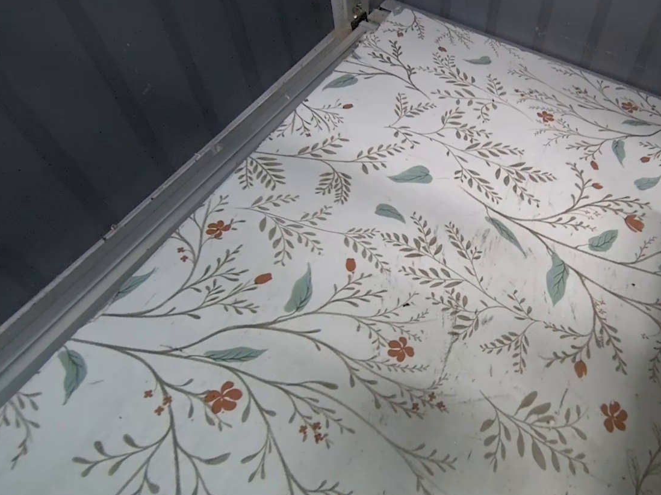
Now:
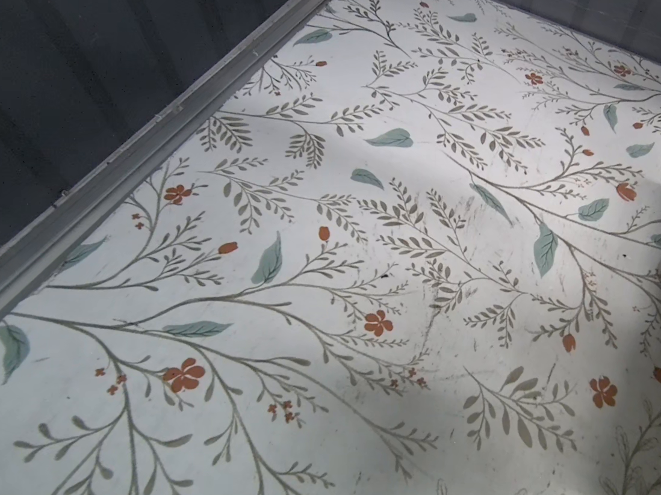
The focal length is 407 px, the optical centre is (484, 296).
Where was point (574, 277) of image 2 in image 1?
[585, 305]
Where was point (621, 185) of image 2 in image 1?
[629, 217]
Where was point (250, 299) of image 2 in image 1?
[283, 327]
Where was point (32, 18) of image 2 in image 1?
[96, 74]
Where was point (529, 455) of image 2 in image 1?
[543, 477]
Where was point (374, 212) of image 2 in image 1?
[396, 244]
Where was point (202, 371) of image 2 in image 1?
[239, 393]
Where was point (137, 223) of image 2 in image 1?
[182, 256]
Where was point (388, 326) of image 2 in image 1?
[410, 352]
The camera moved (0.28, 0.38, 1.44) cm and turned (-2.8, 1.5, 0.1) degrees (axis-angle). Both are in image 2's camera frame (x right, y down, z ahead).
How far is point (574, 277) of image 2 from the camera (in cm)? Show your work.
In image 1: (585, 305)
Lens distortion: small
Corrected for the turn = (585, 305) rotated by (2.8, -1.5, -0.1) degrees = (574, 285)
Shift in y = 285 - 277 = 8 px, too small to triangulate
Depth by eye ≈ 25.7 cm
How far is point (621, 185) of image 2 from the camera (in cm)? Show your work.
In image 1: (629, 217)
Lens distortion: small, but non-square pixels can throw off triangulation
Depth by eye ≈ 30.4 cm
